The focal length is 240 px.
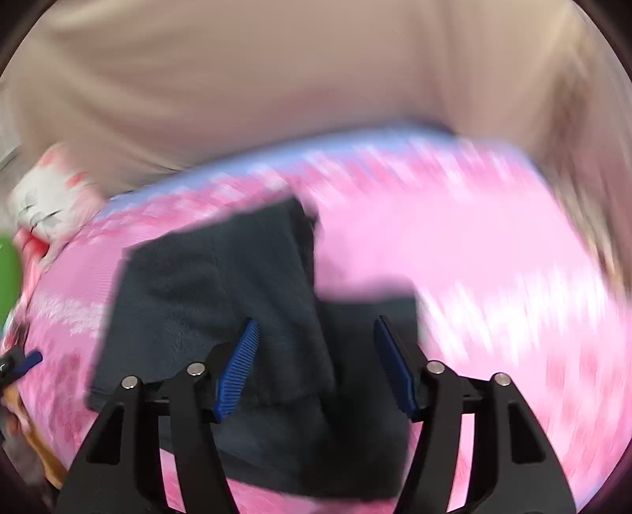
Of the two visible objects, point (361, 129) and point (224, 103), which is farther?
point (361, 129)

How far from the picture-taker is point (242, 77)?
30.4 centimetres

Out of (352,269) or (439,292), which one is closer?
(439,292)

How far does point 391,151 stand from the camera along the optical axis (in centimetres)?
38.5

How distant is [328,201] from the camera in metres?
0.322

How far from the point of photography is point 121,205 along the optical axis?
1.843 ft

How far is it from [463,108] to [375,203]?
0.280 meters

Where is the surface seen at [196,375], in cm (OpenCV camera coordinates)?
(-4.0, 4.0, 6.8)

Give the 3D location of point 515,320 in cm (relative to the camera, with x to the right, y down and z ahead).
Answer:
(17.9, 5.7, 15.7)

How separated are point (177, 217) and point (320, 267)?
307 millimetres

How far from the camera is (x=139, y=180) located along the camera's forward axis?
20.96 inches

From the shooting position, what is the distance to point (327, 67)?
0.987 feet

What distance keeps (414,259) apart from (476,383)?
173 mm

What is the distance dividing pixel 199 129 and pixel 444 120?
48.3 centimetres

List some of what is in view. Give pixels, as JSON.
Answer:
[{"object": "pants", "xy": [205, 293]}]

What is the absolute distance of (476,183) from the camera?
11.60 inches

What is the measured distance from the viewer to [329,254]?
0.257 meters

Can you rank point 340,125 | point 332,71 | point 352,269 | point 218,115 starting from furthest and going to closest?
point 340,125 > point 218,115 > point 332,71 > point 352,269
